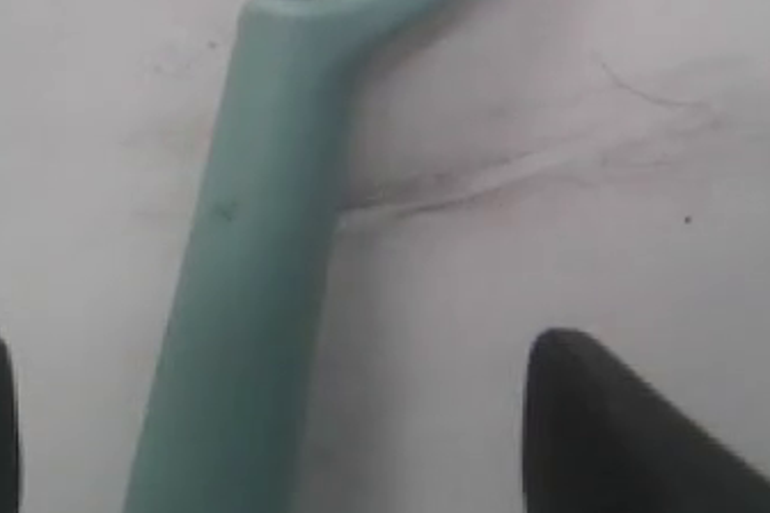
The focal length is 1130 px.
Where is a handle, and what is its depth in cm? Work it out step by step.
Pixel: (209, 495)
Endpoints: (165, 341), (309, 365)
Span in pixels = sqrt((309 - 165)^2 + (365 - 341)^2) = 146 px
Real span ≈ 2.0 cm
Depth = focal length * real span / span in pixels = 1130 * 2.0 / 146 = 15.5 cm
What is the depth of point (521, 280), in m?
0.16
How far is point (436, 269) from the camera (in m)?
0.16
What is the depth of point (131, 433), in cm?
16.6
